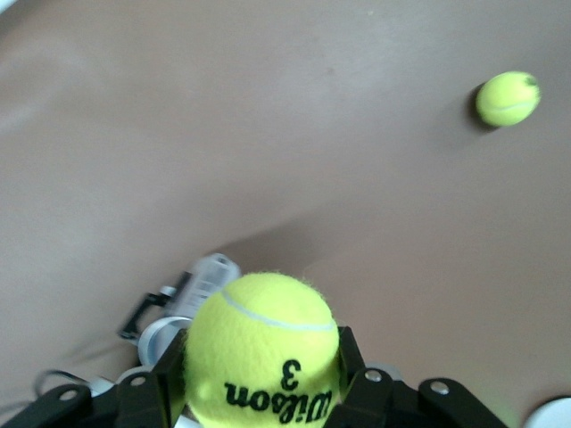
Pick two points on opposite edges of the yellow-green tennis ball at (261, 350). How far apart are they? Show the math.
Actual span ≈ 5.6 cm
Edge pixels: (186, 350), (337, 350)
Span in pixels = 337 - 186 = 151 px
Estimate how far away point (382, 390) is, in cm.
10.6
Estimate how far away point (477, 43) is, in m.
0.475
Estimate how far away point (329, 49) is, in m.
0.469
